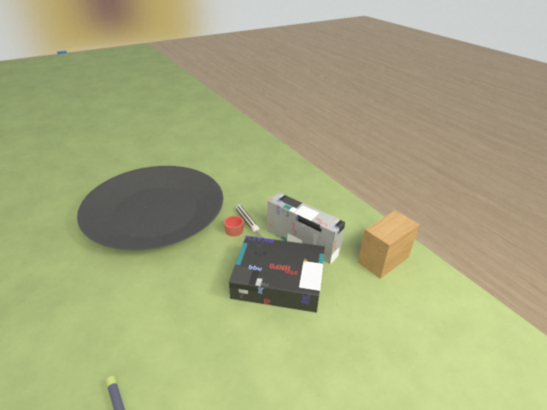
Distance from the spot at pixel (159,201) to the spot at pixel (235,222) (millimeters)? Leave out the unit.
164

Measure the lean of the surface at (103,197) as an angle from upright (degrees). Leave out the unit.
68

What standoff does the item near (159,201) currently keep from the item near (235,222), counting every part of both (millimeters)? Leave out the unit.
16

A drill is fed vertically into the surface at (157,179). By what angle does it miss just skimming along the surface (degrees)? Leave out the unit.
69

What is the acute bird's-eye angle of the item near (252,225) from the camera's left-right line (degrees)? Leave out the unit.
61

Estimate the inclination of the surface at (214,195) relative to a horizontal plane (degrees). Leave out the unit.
24

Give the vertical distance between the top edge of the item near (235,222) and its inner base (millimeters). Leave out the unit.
15

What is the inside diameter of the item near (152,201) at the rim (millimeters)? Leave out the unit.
246

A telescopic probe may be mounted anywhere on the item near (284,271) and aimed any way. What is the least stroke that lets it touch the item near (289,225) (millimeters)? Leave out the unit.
5

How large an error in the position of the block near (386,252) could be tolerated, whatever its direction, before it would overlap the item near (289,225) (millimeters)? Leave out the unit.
32

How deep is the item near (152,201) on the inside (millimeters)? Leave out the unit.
20

